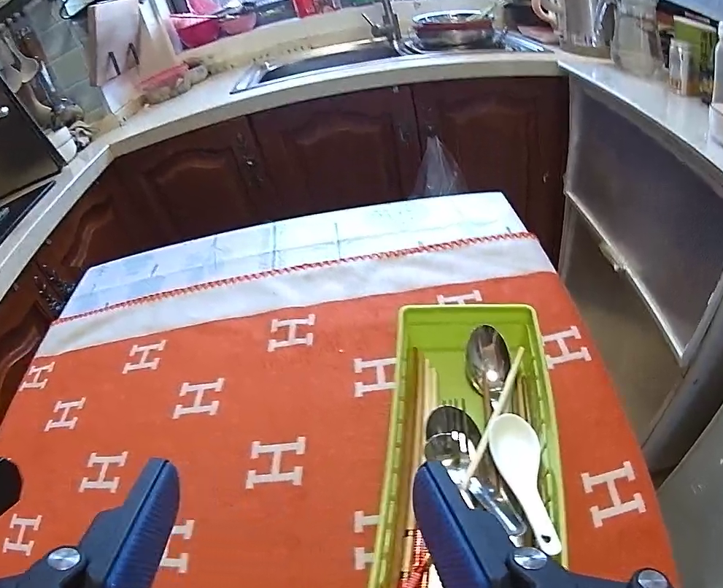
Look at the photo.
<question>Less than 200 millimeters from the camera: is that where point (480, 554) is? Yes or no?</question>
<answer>yes</answer>
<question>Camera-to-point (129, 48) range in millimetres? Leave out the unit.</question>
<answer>1061</answer>
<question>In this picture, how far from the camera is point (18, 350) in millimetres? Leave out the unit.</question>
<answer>578</answer>
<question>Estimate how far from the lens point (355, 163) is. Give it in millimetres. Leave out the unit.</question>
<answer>1050</answer>
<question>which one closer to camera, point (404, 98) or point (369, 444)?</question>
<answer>point (369, 444)</answer>
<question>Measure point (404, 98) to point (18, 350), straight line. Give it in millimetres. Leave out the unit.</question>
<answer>931</answer>
